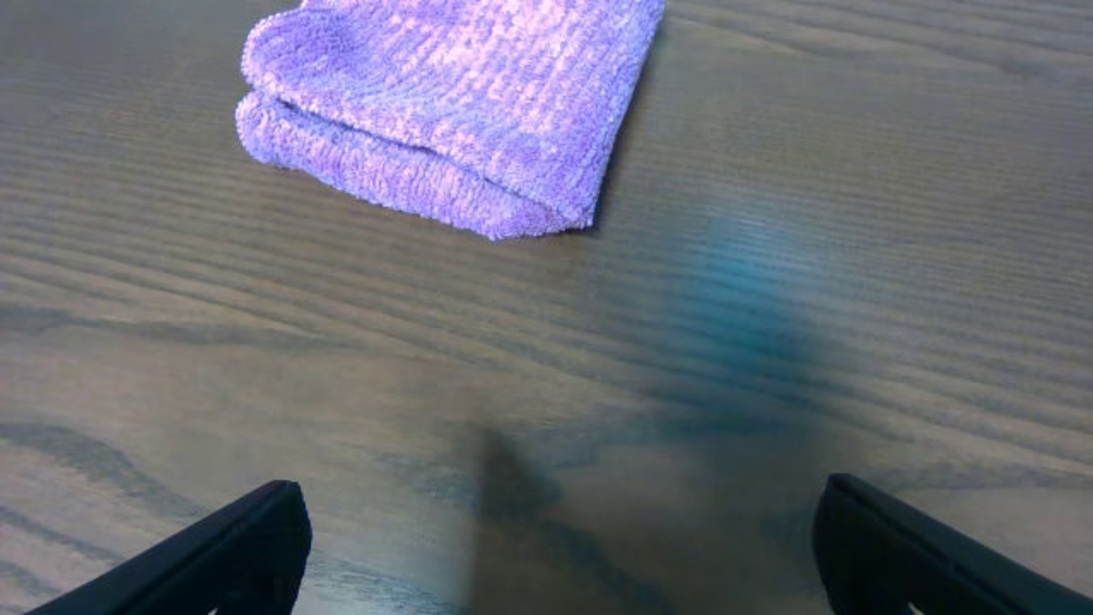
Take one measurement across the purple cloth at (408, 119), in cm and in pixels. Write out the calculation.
Physical size ≈ 15.1 cm
Edge pixels: (238, 119), (620, 119)
Size in pixels = 620 - 238 = 382 px
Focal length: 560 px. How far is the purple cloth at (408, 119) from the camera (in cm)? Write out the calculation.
Depth = focal length * physical size / size in pixels = 560 * 15.1 / 382 = 22.1 cm
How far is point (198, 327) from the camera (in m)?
0.206
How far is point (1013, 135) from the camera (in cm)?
22.9
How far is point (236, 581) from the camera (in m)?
0.082
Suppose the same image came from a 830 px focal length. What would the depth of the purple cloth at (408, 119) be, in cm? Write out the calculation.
Depth = focal length * physical size / size in pixels = 830 * 15.1 / 382 = 32.8 cm
